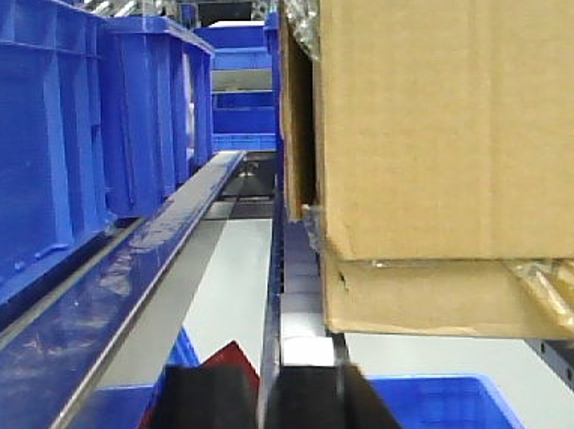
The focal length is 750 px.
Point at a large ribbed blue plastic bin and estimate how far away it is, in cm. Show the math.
Location: (155, 62)
Endpoints: (154, 16), (161, 202)
Span in the image = sqrt((161 - 154)^2 + (202 - 16)^2) = 186 px
Real span ≈ 16.6 cm
Depth = focal length * real span / span in the image = 750 * 16.6 / 186 = 66.9 cm
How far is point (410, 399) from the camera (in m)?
1.159
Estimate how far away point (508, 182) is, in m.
0.281
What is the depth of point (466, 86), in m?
0.275
